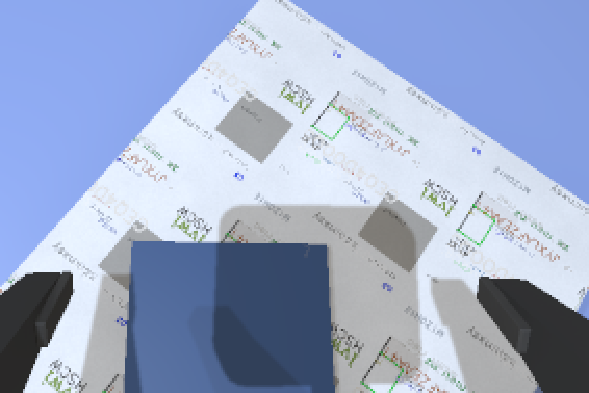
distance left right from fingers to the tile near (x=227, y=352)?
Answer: left: 1.0 centimeters
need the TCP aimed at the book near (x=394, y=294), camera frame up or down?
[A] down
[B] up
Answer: A
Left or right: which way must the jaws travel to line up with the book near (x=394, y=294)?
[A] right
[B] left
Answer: A
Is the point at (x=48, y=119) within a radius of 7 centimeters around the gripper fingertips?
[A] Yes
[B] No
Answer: B
